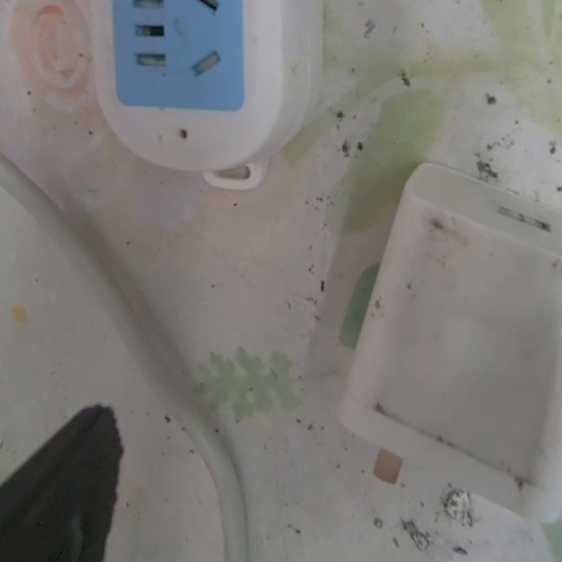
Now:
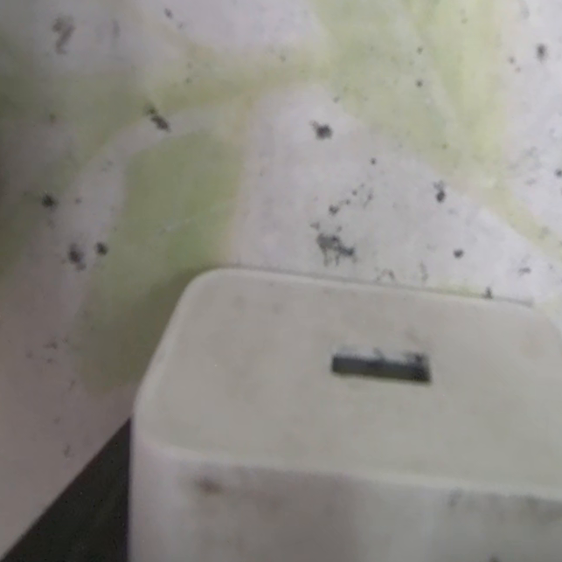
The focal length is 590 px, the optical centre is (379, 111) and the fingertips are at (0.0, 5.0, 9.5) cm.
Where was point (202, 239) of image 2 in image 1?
[414, 151]
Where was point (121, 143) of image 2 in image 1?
[383, 89]
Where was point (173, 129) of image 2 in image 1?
[411, 86]
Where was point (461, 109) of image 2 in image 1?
out of view
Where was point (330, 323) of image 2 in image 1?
[495, 198]
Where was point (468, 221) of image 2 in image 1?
out of view
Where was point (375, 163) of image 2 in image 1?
[517, 123]
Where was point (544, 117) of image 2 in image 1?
out of view
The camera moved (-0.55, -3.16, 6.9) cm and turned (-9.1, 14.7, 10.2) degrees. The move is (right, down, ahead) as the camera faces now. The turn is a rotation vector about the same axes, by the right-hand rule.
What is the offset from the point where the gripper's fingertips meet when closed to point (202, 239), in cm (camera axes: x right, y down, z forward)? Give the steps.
In image 1: (414, 151)
Lens distortion: small
Corrected for the turn = (414, 151) rotated by (9.1, -14.7, -10.2) degrees = (260, 64)
Shift in y = 64 - 239 = -175 px
Pixels from centre = 64 - 111 = -47 px
Depth = (focal length * move down - pixels from centre * move ahead) / shift = (590 * (-3.16) - (-47) * 6.9) / (-175) = (-1864.4 - (-324.3)) / (-175) = -1540.1 / (-175) = 8.8 cm
Right of the camera = (x - centre x) * depth / focal length = (202 - 379) * 8.8 / 590 = -2.6 cm
Down from the camera = (y - centre y) * depth / focal length = (239 - 111) * 8.8 / 590 = 1.9 cm
Offset = (right, down, depth) - fingertips = (-2.6, 1.9, 8.8) - (0.0, 5.0, 9.5) = (-2.6, -3.1, -0.7) cm
Between the fingers? no
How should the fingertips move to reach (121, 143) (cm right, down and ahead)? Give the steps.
In image 1: (383, 89)
Lens distortion: small
Corrected for the turn = (383, 89) rotated by (9.1, -14.7, -10.2) degrees = (215, 5)
Shift in y = 5 - 143 = -138 px
Pixels from centre = 5 - 111 = -106 px
Depth = (focal length * move down - pixels from centre * move ahead) / shift = (590 * (-3.16) - (-106) * 6.9) / (-138) = (-1864.4 - (-731.4)) / (-138) = -1133 / (-138) = 8.2 cm
Right of the camera = (x - centre x) * depth / focal length = (121 - 379) * 8.2 / 590 = -3.6 cm
Down from the camera = (y - centre y) * depth / focal length = (143 - 111) * 8.2 / 590 = 0.4 cm
Offset = (right, down, depth) - fingertips = (-3.6, 0.4, 8.2) - (0.0, 5.0, 9.5) = (-3.6, -4.6, -1.3) cm
Between the fingers? no
